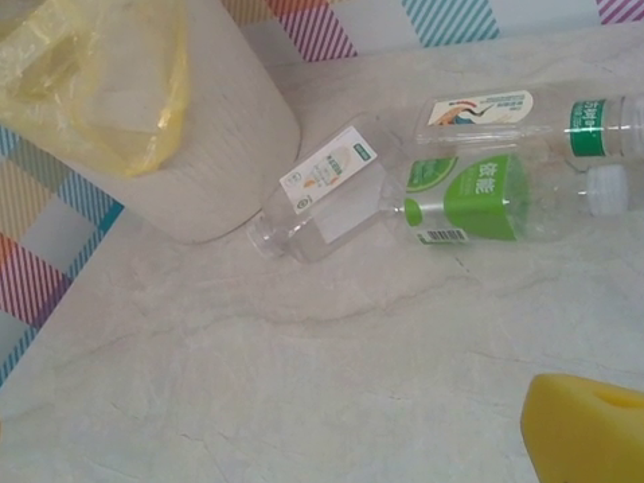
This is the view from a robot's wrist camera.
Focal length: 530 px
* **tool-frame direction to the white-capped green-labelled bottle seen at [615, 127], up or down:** down
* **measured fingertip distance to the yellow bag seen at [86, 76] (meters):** 0.38
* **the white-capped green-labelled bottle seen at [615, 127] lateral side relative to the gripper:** right
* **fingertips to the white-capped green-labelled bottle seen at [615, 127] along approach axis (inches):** 11
